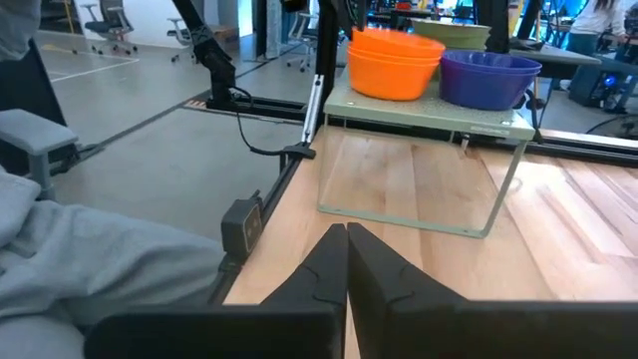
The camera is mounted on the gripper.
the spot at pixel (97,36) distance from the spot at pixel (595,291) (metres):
6.83
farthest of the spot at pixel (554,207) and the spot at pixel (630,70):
spot at pixel (630,70)
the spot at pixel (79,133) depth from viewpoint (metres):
2.62
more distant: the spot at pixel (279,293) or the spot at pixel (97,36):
spot at pixel (97,36)
